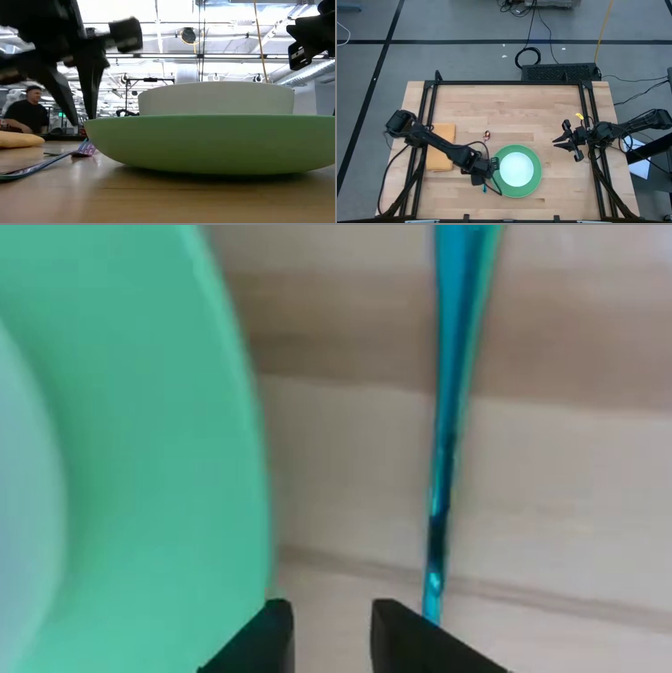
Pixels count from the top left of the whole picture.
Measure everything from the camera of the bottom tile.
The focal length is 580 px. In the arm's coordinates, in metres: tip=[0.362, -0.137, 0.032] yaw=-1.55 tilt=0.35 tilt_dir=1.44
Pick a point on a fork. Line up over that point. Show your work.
Fork: pixel (440, 452)
Spot straight below the gripper: (379, 558)
Gap right in the picture ≈ 0.014 m
Gap up in the picture ≈ 0.028 m
Picture right, in the arm's axes = (cos(yaw), sin(yaw)) = (cos(-1.55), sin(-1.55)) = (0.021, -1.000)
Picture up, in the arm's axes = (-sin(yaw), cos(yaw)) = (1.000, 0.021)
Move = gap right × picture right + gap up × picture up = 0.014 × (0.021, -1.000) + 0.028 × (1.000, 0.021) = (0.028, -0.013) m
New position = tip + move = (0.362, -0.137) + (0.028, -0.013) = (0.390, -0.150) m
Length of the move = √(0.028² + (-0.013)²) = 0.031 m
Lined up before moving (within 0.02 m)? 0.031 ≥ 0.02, so no
